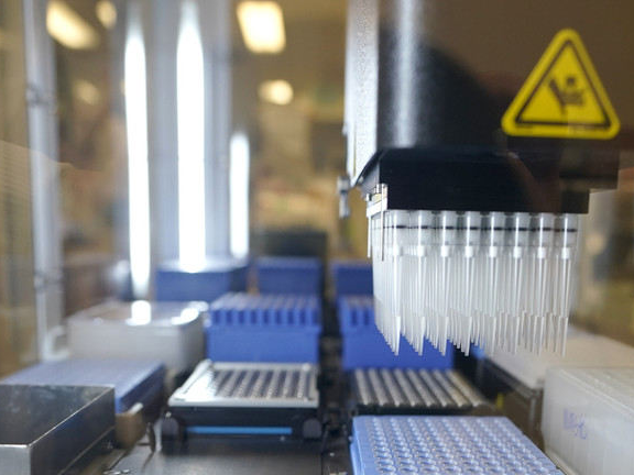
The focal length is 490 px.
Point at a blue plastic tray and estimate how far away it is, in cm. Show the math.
Pixel: (99, 375)
Edge pixels: (2, 379), (161, 382)
Span in pixels = √((161 - 2)² + (382 - 379)²) = 159 px
Physical span ≈ 9.6 cm
Depth = focal length × physical span / span in pixels = 490 × 9.6 / 159 = 29.6 cm
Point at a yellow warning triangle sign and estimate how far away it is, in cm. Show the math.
Pixel: (563, 97)
Edge pixels: (542, 136), (585, 47)
Span in pixels = √((585 - 542)² + (136 - 47)²) = 99 px
Physical span ≈ 3.5 cm
Depth = focal length × physical span / span in pixels = 490 × 3.5 / 99 = 17.3 cm
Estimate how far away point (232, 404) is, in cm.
26.6
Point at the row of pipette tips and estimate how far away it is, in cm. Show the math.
Pixel: (472, 278)
Edge pixels: (375, 274), (571, 283)
Span in pixels = √((571 - 375)² + (283 - 274)²) = 196 px
Physical span ≈ 8.4 cm
Depth = focal length × physical span / span in pixels = 490 × 8.4 / 196 = 21.0 cm
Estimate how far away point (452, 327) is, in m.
0.216
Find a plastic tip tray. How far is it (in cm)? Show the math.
Pixel: (414, 390)
Edge pixels: (352, 385), (485, 400)
Span in pixels = √((485 - 352)² + (400 - 385)²) = 134 px
Physical span ≈ 7.9 cm
Depth = focal length × physical span / span in pixels = 490 × 7.9 / 134 = 28.9 cm
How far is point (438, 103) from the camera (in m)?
0.169
